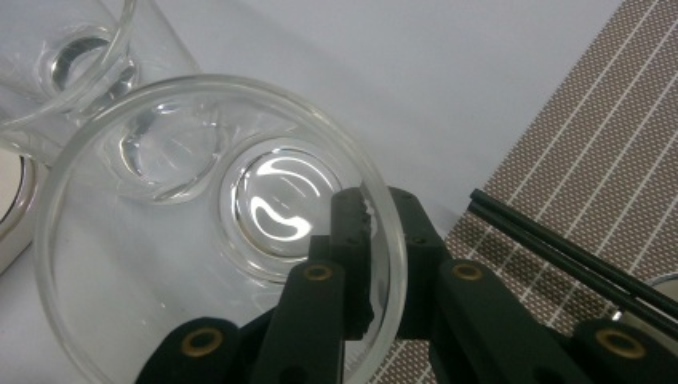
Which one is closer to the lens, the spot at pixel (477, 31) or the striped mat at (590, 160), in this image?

That would be the striped mat at (590, 160).

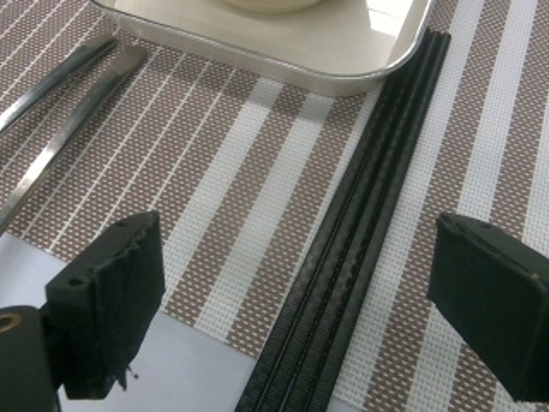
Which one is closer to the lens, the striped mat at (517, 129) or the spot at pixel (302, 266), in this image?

That would be the spot at pixel (302, 266).

